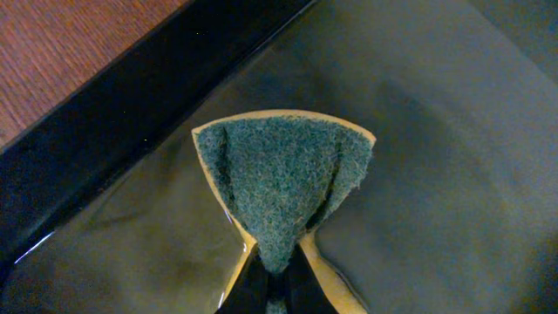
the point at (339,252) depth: 11.0 cm
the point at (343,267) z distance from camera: 11.0 cm
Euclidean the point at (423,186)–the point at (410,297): 4.5 cm
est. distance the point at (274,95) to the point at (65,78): 8.2 cm
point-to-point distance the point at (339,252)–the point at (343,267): 0.6 cm
